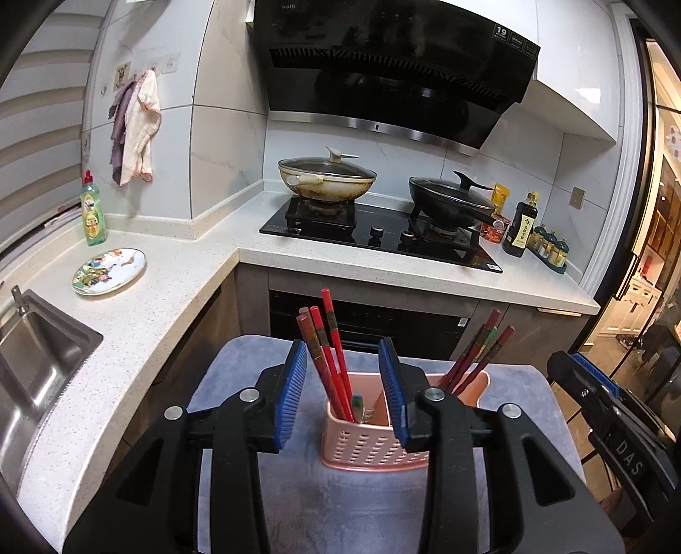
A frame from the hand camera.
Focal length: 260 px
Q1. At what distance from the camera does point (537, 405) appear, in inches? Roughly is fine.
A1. Point (537, 405) sits about 14 in away.

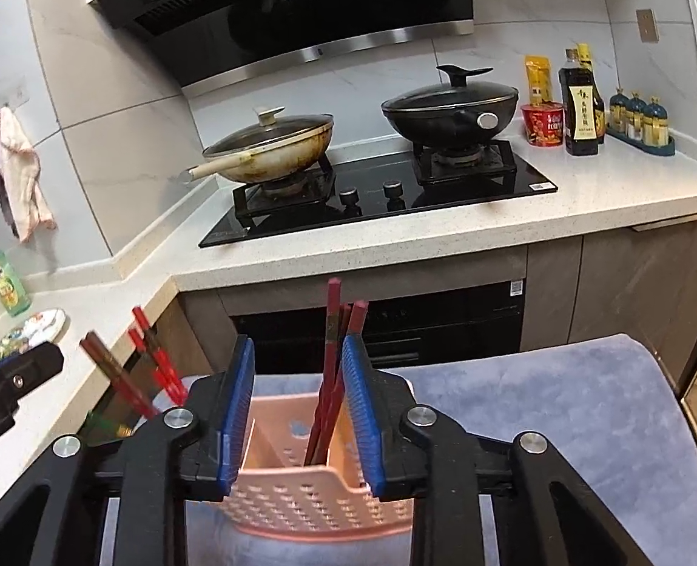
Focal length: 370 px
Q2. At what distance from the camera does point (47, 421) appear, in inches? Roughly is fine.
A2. Point (47, 421) sits about 14 in away.

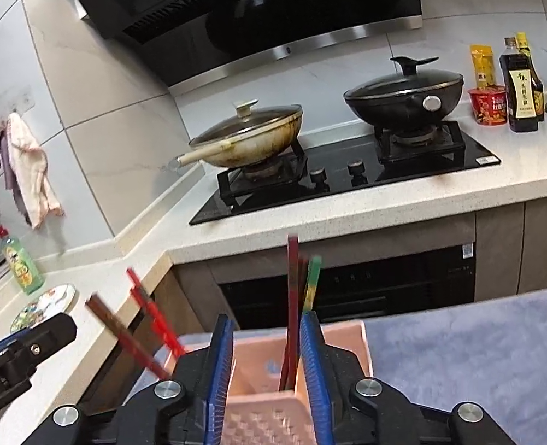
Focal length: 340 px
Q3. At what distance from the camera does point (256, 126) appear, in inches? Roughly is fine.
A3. Point (256, 126) sits about 31 in away.

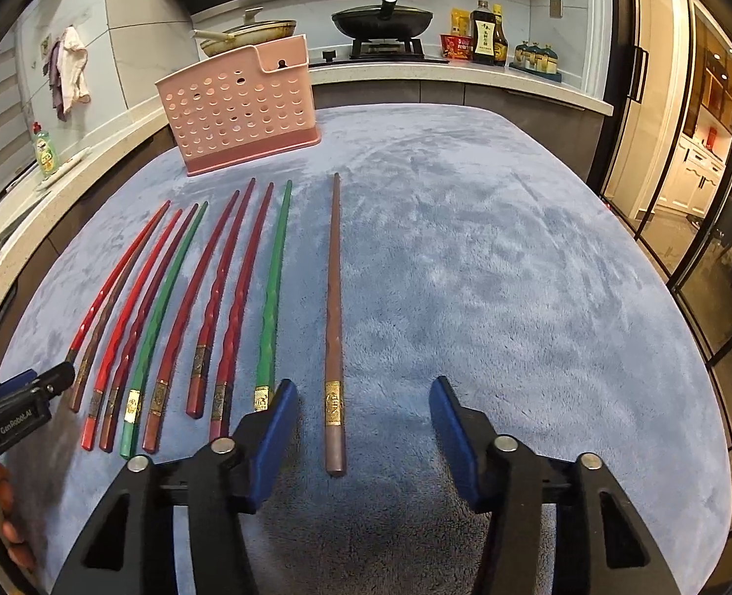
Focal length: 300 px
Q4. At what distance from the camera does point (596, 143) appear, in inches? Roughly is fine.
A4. Point (596, 143) sits about 27 in away.

